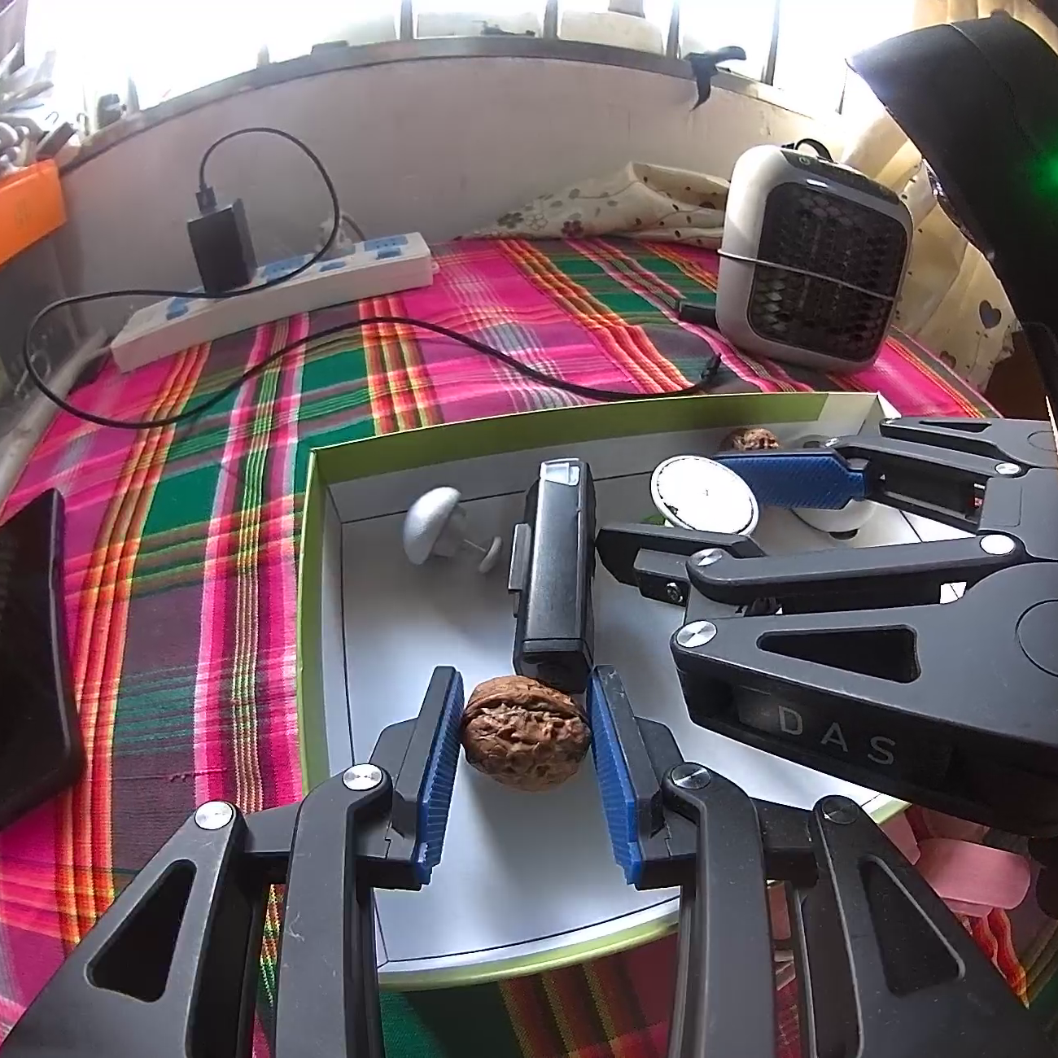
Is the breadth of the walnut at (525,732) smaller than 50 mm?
yes
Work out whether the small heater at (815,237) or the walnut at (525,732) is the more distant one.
small heater
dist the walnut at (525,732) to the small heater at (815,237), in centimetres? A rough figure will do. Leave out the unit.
28
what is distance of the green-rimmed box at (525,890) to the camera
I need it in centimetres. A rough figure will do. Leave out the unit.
10
